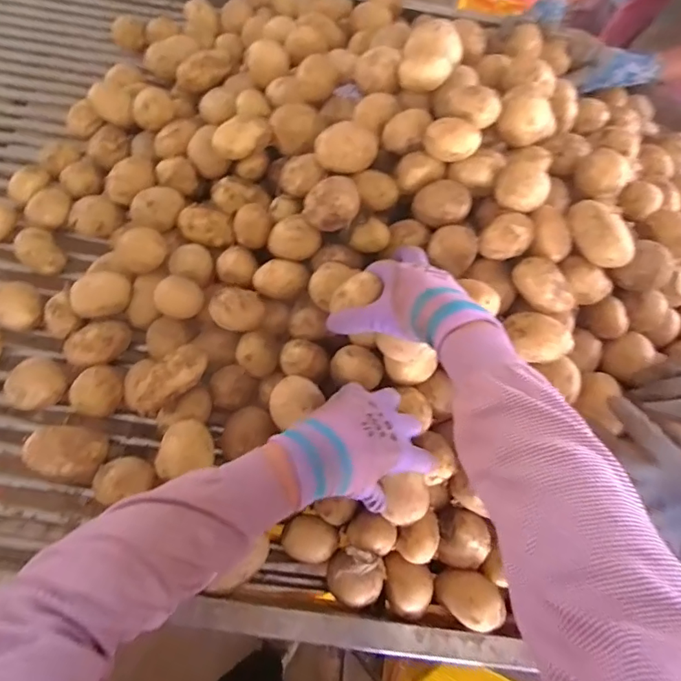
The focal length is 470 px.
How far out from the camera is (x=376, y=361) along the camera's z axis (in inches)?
21.66

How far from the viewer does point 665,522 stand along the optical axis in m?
0.468

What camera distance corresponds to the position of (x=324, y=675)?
1.166m

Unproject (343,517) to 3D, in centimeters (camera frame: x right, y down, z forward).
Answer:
(0.0, 18.2, 52.6)

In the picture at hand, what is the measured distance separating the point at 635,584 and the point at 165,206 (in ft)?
1.839

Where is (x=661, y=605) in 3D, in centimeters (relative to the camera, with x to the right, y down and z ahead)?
(15.4, 12.6, 26.4)

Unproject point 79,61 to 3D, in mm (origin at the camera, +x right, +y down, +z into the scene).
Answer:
(-598, -637, 966)

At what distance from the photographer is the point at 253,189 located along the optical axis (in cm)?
60.1

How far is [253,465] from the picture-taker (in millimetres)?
387

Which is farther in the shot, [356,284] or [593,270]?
[593,270]

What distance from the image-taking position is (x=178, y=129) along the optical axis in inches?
23.74

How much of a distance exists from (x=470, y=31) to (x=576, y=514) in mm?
655

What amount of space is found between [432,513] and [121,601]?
1.094 feet

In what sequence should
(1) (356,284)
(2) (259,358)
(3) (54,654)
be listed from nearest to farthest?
1. (3) (54,654)
2. (1) (356,284)
3. (2) (259,358)

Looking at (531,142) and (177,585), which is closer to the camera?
(177,585)

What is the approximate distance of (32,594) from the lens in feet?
0.961

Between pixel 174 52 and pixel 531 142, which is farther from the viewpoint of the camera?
pixel 174 52

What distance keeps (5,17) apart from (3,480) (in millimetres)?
977

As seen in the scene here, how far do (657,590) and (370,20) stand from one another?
2.689ft

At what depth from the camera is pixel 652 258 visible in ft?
1.819

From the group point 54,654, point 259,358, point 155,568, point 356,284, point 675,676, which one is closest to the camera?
point 675,676

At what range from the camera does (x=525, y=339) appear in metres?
0.523

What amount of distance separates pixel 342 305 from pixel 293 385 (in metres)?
0.102
